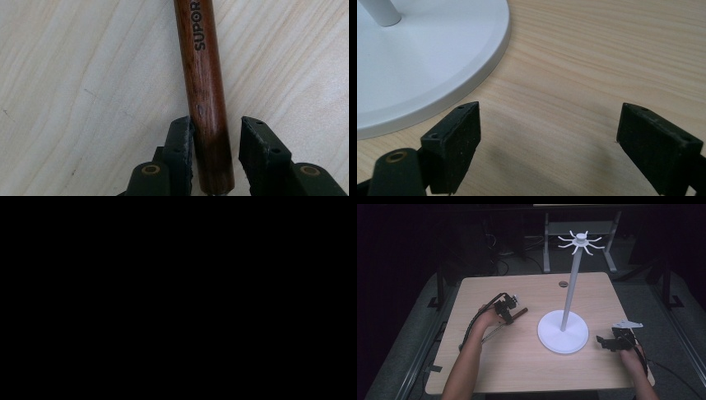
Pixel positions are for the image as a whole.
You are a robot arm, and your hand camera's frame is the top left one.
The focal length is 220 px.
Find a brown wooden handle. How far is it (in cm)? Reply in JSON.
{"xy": [205, 90], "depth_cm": 8.6}
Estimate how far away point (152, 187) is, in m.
0.062
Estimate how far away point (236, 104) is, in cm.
11.6
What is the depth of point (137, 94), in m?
0.119
